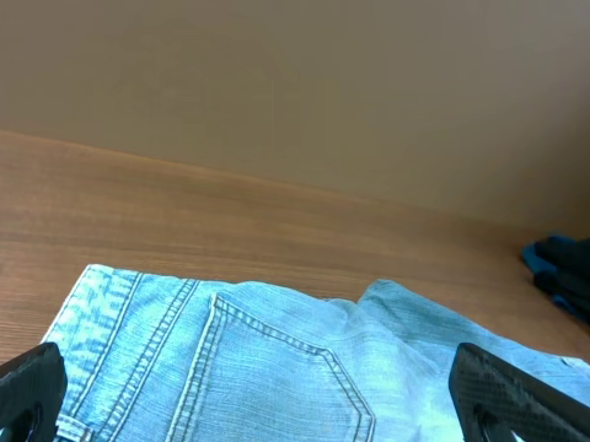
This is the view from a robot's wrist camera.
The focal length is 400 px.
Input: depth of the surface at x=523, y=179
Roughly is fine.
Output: The camera is 81 cm from the surface at x=523, y=179.
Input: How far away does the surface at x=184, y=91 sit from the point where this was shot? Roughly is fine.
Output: The depth is 55 cm.
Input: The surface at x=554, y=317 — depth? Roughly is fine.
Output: Looks like 57 cm.
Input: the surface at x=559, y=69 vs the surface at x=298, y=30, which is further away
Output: The surface at x=559, y=69 is further.
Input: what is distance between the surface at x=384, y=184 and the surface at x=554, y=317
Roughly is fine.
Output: Estimated: 32 cm.
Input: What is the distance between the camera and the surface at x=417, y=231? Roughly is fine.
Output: Depth: 67 cm.
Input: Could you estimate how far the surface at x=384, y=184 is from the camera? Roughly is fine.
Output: 73 cm.
